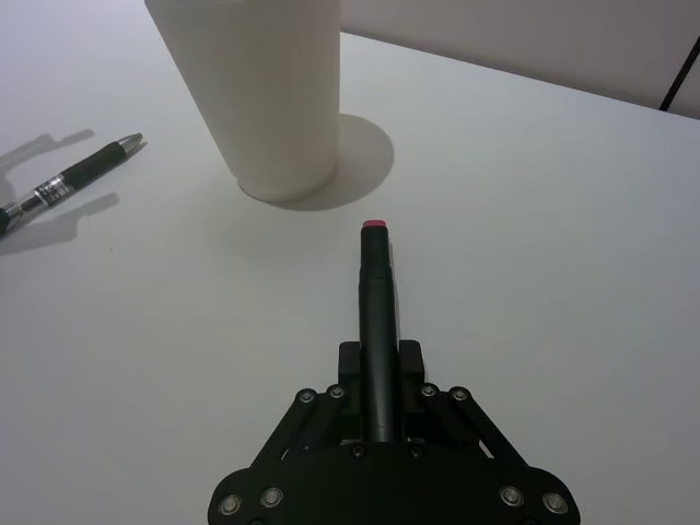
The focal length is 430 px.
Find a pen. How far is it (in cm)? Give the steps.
Location: (377, 316)
Edge pixels: (360, 331), (396, 330)
Apparent size = √((396 - 360)² + (331 - 330)²) = 36 px
Physical size ≈ 1.5 cm
Distance = focal length × physical size / apparent size = 430 × 1.5 / 36 = 17.9 cm
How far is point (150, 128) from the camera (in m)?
0.299
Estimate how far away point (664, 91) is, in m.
0.273
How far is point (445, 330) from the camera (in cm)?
19.1
